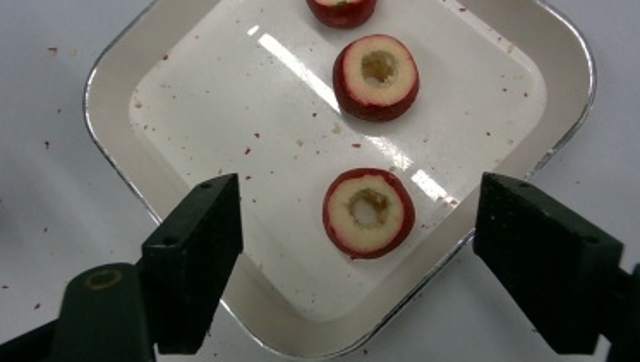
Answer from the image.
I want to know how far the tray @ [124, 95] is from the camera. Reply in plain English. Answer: That's 16.4 cm.
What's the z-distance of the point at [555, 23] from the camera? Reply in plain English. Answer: 12.4 cm from the camera.
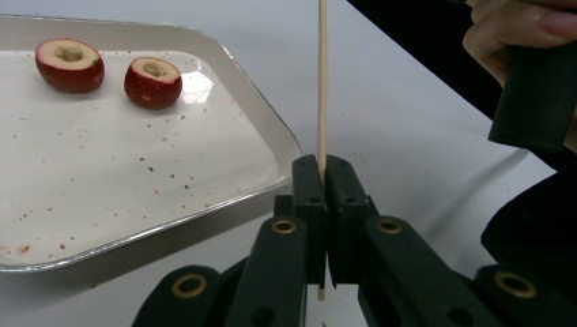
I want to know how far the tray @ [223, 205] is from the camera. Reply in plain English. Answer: That's 13.4 cm.
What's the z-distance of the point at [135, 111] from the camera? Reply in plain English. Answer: 16.9 cm from the camera.
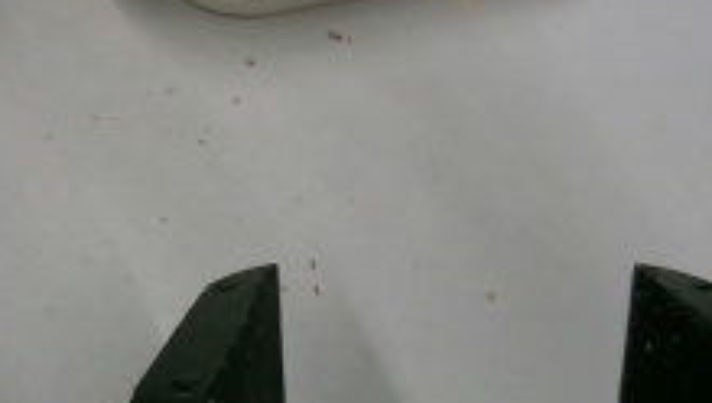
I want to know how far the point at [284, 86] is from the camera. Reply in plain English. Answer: That's 18.1 cm.
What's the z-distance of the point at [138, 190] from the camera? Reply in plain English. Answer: 15.8 cm from the camera.
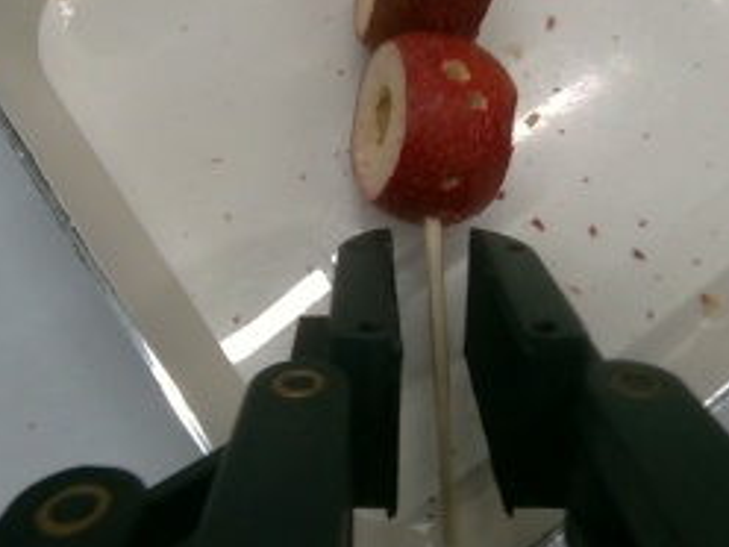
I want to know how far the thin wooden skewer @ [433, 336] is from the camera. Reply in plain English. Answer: That's 9.4 cm.
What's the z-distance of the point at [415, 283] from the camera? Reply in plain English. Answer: 11.3 cm from the camera.
